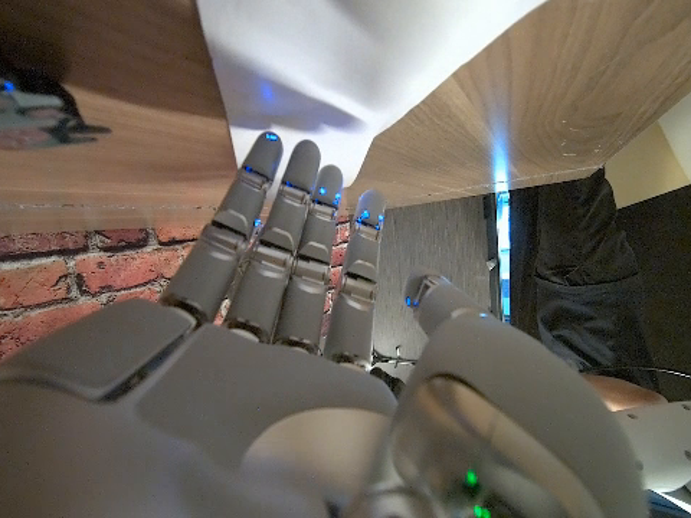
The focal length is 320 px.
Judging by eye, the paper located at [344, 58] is 0.11 m from the camera.
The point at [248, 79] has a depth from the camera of 0.12 m.
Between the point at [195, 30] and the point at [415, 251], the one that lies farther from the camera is the point at [415, 251].
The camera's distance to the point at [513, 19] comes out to 0.10 m.
